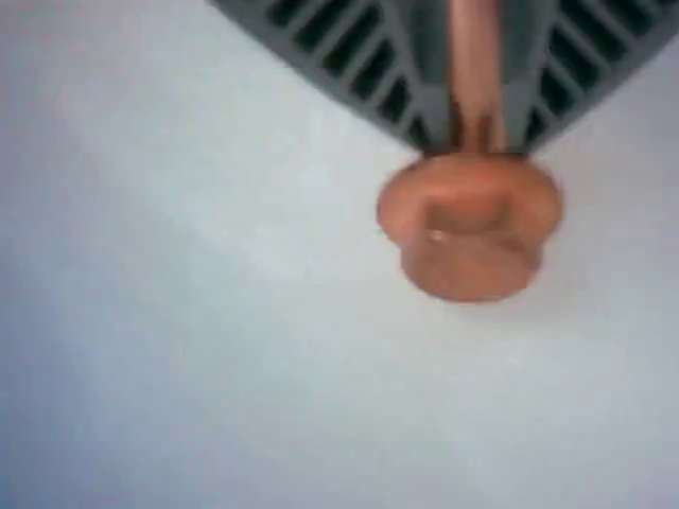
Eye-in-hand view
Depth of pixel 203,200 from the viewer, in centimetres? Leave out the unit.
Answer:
14.3
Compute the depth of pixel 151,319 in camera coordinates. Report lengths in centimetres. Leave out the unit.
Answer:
16.1
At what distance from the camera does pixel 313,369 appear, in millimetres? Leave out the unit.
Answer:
165
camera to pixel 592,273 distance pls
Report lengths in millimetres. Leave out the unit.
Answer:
147
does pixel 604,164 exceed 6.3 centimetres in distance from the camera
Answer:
yes
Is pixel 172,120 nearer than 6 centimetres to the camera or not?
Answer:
no
